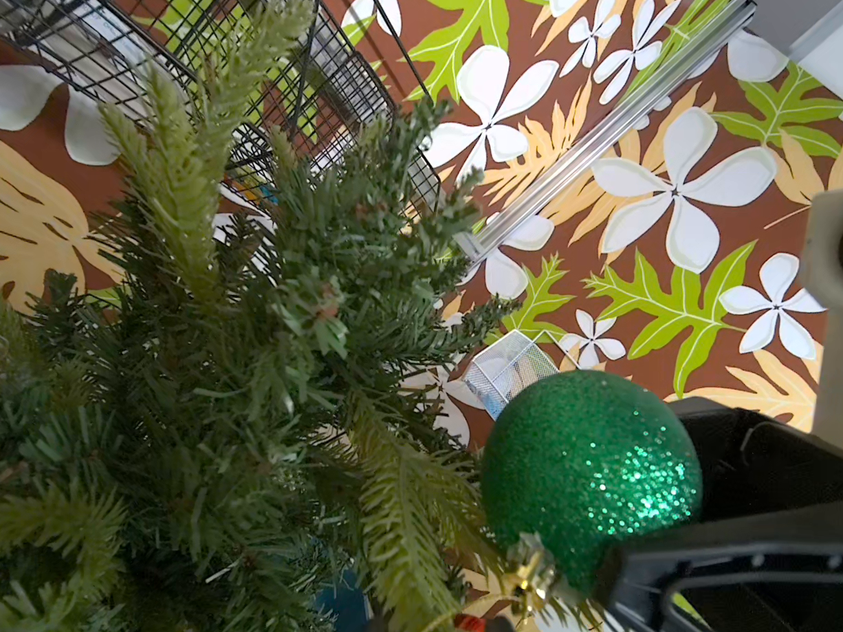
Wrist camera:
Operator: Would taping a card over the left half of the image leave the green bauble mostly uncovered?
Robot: yes
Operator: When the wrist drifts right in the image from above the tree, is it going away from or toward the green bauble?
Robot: toward
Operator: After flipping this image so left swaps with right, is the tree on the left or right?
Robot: right
